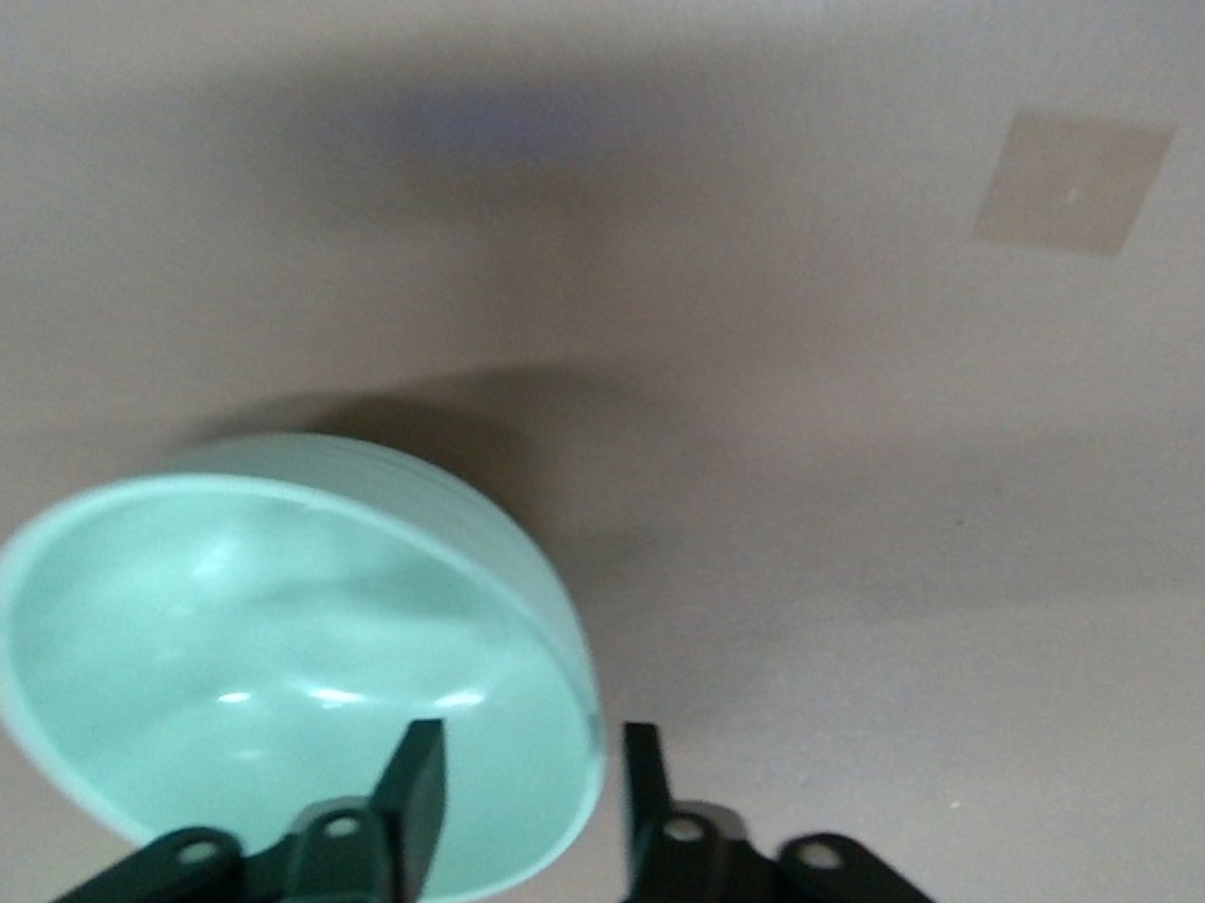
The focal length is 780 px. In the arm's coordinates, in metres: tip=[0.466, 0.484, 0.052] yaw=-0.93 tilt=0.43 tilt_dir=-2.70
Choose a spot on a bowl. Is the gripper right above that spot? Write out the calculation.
Bowl: pixel (215, 635)
Spot straight below the gripper: (563, 596)
Offset right in the image ~ -0.092 m
Offset up in the image ~ -0.005 m
Image right, in the arm's axes = (cos(yaw), sin(yaw)) = (cos(-0.93), sin(-0.93)) = (0.598, -0.802)
Image up, in the arm's axes = (-sin(yaw), cos(yaw)) = (0.802, 0.598)
Move = offset right * image right + offset up * image up = -0.092 * (0.598, -0.802) + (-0.005) * (0.802, 0.598) = (-0.059, 0.071) m
Target = tip + move = (0.466, 0.484) + (-0.059, 0.071) = (0.407, 0.555) m
Distance to move = sqrt((-0.059)**2 + 0.071**2) = 0.092 m
Lined up (within 0.02 m)? 0.092 >= 0.02, so no
